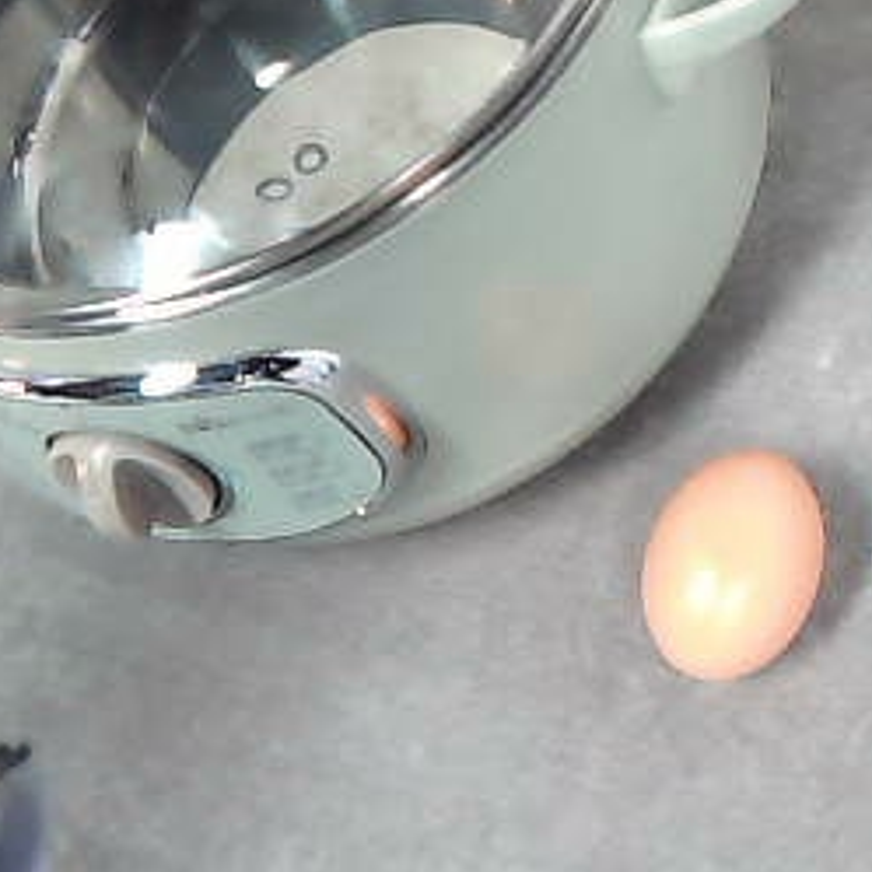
From this photo, how wide is the egg? Tell me briefly. -> Probably around 4.5 cm.
Between the pot at (492, 316) and the egg at (733, 565), what's the distance? Tell me briefly. -> 8.2 cm
Find the distance between the pot and the camera. Answer in a sentence. -> I'd estimate 35.4 cm.
how far away is the egg from the camera in this shot
Tell me briefly. -> 37.3 cm from the camera.
